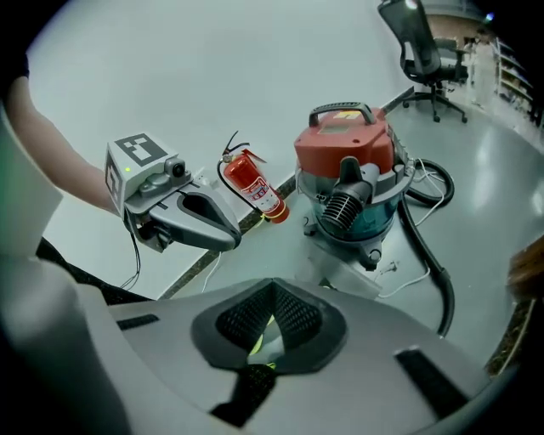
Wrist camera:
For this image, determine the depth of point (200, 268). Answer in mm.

821 millimeters

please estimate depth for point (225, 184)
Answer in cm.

56 centimeters

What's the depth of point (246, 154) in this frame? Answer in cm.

49 centimeters

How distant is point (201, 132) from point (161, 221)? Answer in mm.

514 millimeters

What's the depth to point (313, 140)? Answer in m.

0.22 meters

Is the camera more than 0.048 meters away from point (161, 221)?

yes

